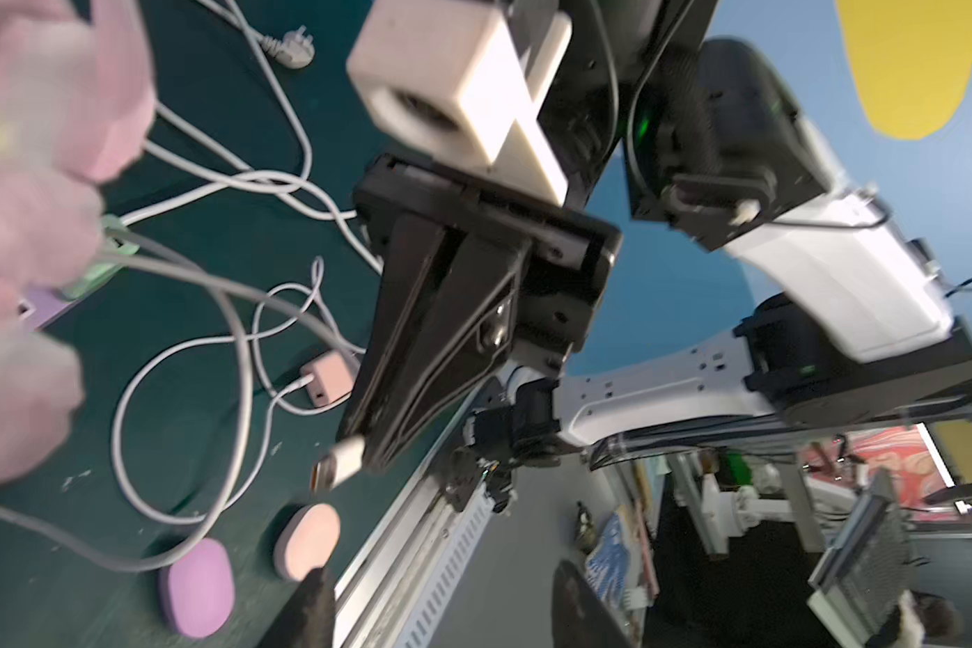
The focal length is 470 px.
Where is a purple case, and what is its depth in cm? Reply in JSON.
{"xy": [196, 589], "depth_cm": 32.0}
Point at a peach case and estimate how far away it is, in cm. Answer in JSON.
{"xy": [307, 540], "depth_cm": 38.6}
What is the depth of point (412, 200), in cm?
15.9
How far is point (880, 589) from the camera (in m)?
0.68
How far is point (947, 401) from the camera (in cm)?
41.3
